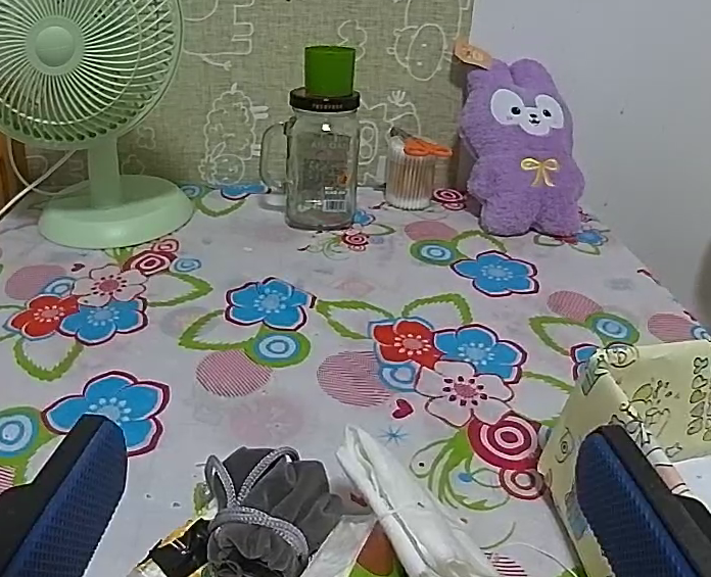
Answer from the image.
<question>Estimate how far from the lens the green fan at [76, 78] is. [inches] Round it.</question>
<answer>19</answer>
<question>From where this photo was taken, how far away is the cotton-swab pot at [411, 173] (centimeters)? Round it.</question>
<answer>72</answer>
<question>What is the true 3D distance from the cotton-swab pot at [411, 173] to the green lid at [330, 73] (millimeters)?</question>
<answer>165</answer>
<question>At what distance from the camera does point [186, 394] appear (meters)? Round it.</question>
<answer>0.42</answer>
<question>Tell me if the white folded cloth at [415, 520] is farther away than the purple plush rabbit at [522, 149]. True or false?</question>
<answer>false</answer>
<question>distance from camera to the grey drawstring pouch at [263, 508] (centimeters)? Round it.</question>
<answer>25</answer>
